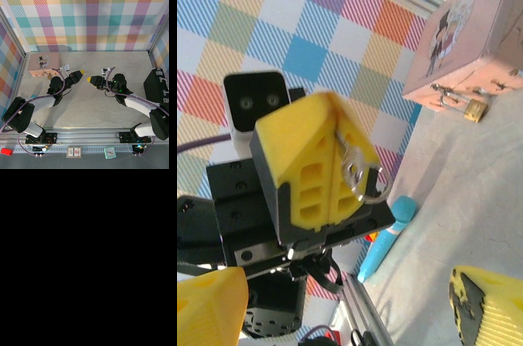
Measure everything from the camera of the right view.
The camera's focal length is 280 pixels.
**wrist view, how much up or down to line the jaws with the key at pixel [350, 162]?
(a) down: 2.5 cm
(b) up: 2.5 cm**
b

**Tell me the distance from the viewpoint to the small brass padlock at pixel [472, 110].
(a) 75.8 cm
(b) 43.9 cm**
b

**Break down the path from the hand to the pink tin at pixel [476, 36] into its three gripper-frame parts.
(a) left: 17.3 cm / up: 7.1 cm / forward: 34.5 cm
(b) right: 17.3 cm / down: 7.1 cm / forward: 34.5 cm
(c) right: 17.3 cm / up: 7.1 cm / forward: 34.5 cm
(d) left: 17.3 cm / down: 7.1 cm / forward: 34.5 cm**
c

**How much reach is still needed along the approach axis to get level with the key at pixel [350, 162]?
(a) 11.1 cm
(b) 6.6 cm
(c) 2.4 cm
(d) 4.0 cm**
d

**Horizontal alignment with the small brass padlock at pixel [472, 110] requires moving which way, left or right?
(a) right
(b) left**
a

